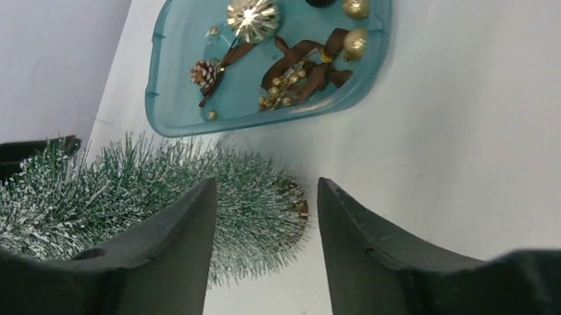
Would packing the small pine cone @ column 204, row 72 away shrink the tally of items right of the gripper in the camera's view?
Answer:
no
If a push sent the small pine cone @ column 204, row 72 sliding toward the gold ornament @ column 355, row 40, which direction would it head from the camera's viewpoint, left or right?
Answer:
right
